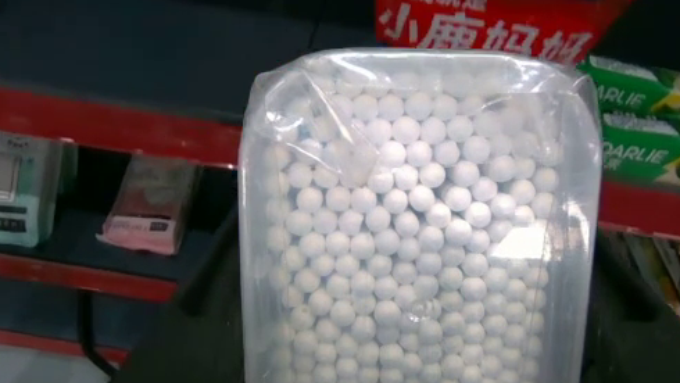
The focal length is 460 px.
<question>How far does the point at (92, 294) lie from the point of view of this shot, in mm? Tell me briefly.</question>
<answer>The depth of the point at (92, 294) is 1102 millimeters.</answer>
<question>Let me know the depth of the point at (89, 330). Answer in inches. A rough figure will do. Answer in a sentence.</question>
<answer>The distance from the camera to the point at (89, 330) is 42 inches.</answer>
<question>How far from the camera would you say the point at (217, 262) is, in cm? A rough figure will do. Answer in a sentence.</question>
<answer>Looking through the camera, the point at (217, 262) is about 10 centimeters away.</answer>
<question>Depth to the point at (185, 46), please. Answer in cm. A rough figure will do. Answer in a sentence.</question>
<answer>The camera sees the point at (185, 46) at a depth of 42 centimeters.</answer>
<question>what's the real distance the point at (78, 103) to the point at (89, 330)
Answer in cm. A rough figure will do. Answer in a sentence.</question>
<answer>A straight line from the point at (78, 103) to the point at (89, 330) would be 88 centimeters long.</answer>
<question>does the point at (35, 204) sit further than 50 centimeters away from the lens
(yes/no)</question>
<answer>Yes</answer>
